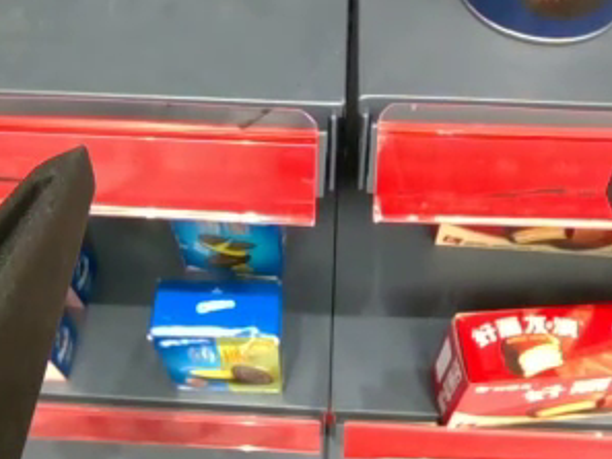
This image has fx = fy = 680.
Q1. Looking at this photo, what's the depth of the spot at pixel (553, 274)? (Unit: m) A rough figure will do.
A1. 0.65 m

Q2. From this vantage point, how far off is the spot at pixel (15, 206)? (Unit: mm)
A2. 101 mm

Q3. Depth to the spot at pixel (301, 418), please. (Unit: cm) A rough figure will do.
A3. 60 cm

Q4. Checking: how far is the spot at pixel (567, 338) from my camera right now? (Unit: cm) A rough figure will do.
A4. 51 cm

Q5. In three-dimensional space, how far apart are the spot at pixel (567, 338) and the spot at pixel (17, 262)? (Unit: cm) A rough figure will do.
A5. 49 cm

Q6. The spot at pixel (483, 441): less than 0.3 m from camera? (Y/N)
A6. N

